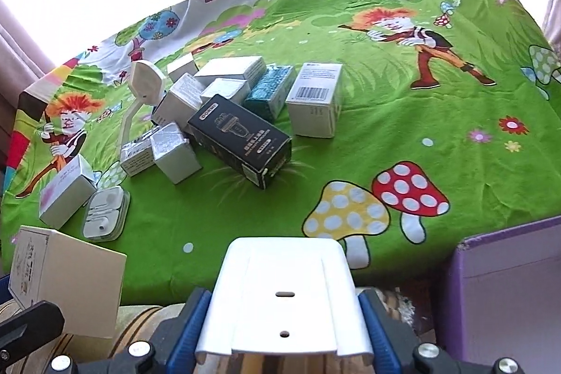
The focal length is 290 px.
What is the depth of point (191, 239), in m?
0.24
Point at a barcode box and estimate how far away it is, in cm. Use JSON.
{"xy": [313, 99], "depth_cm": 22.8}
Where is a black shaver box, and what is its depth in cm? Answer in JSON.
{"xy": [240, 140], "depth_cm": 21.7}
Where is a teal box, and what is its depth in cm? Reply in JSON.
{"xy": [269, 91], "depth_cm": 26.9}
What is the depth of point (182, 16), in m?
0.51
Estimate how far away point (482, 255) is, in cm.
17.2
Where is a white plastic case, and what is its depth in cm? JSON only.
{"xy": [283, 301], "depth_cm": 10.4}
